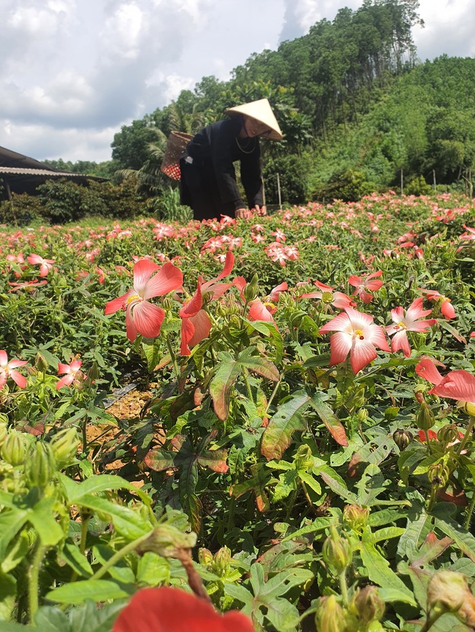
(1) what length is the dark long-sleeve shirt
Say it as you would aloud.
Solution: Sixty-seven centimetres
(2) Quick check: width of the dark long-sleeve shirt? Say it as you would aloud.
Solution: Forty-three centimetres
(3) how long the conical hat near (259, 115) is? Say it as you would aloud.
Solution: Thirty-seven centimetres
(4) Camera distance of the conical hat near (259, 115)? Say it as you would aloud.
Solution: Four hundred four centimetres
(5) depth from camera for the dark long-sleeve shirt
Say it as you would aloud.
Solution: Four hundred five centimetres
